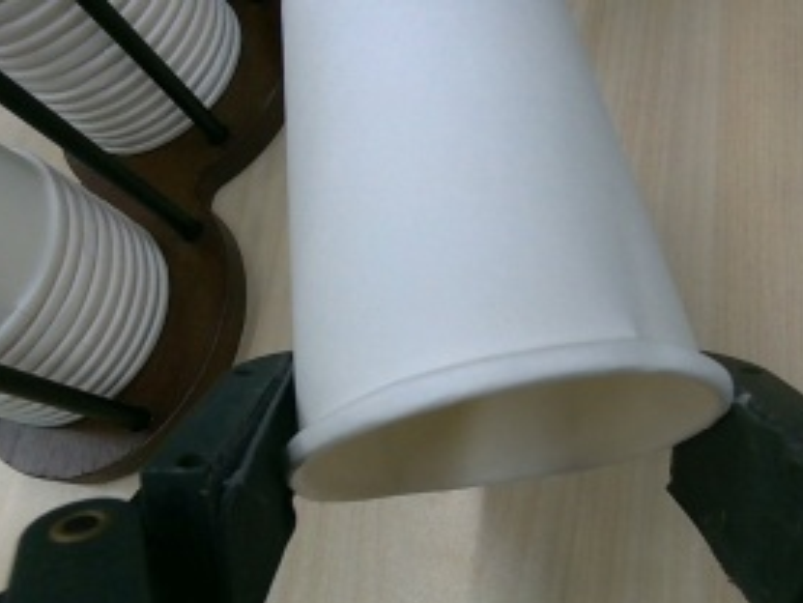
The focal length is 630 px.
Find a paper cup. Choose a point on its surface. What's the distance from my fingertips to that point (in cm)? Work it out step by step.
Where the fingertips would meet: at (492, 390), depth ≈ 11.4 cm
Paper cup: at (502, 363), depth ≈ 6.0 cm
Ahead = object depth - fingertip depth = 6.0 - 11.4 = -5.4 cm
Right of the fingertips ≈ -0.3 cm
Down from the fingertips ≈ -0.6 cm
Total distance = √(ahead² + right² + down²) = √((-5.4)² + (-0.3)² + (-0.6)²) = 5.4 cm
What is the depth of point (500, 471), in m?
0.107
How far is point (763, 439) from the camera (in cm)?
7.2
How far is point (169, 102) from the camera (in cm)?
21.3
